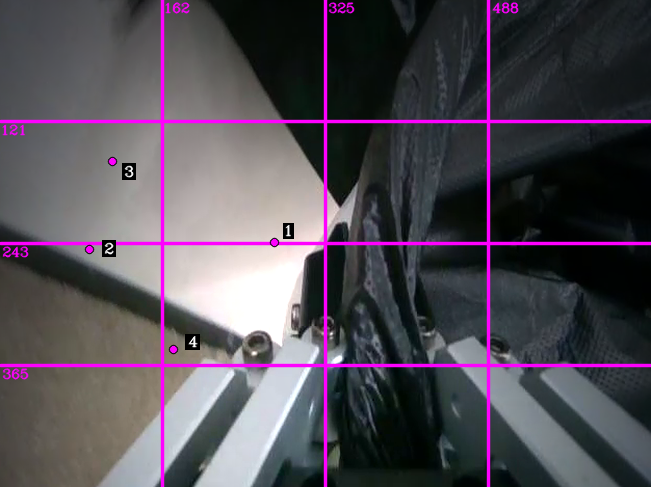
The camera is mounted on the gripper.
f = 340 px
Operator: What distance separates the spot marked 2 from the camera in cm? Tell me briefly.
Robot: That's 44.3 centimetres.
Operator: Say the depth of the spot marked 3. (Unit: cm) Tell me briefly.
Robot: It's about 35.2 centimetres away.
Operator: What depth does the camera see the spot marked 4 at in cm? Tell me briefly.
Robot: Looks like 56.2 centimetres.
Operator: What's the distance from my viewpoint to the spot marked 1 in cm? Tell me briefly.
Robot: Depth: 45.6 centimetres.
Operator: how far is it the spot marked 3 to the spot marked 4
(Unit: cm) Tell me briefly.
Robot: I'd say 29.1 centimetres.
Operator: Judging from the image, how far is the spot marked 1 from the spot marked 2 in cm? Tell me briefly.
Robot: Approximately 24.6 centimetres.
